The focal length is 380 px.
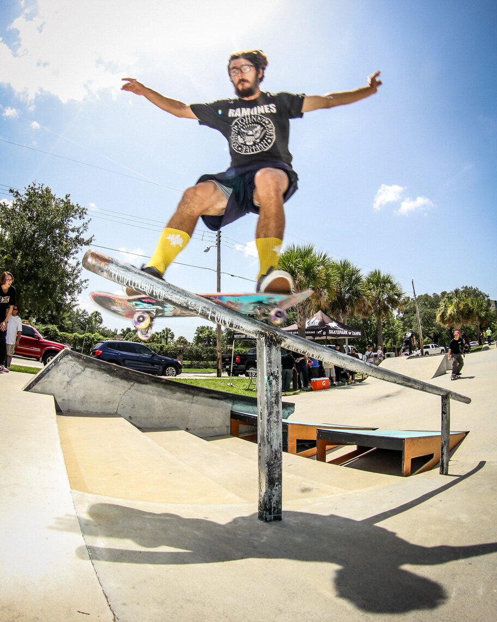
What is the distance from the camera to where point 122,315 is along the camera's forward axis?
2.67m

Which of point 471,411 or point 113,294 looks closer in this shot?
point 113,294

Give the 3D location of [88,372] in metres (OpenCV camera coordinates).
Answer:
(-1.79, 0.69, 4.29)

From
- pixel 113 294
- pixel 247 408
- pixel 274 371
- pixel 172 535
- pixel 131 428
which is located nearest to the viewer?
pixel 172 535

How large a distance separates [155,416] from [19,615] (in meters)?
3.64

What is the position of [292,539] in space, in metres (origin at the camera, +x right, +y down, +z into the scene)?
(0.21, 1.08, 1.82)

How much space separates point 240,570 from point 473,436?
3.75 metres

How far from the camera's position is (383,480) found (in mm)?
3285

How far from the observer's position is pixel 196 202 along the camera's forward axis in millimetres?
2523

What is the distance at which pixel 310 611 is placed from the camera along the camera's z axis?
1.24 meters

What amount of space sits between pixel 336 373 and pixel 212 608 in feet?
50.0

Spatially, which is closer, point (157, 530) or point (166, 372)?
point (157, 530)

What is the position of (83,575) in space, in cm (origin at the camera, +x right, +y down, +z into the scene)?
(-49, 78, 113)

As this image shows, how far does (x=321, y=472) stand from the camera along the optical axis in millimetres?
3473

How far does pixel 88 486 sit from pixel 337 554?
1421 mm

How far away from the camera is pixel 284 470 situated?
3.43m

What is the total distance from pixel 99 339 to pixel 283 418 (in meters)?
32.1

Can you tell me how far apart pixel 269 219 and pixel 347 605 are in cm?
195

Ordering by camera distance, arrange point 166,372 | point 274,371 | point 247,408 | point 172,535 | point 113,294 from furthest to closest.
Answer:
point 166,372 → point 247,408 → point 113,294 → point 274,371 → point 172,535

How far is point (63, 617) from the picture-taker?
0.96 meters

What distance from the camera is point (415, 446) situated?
11.4 feet

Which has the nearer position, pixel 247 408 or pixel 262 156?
pixel 262 156

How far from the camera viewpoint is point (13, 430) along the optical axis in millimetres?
2537
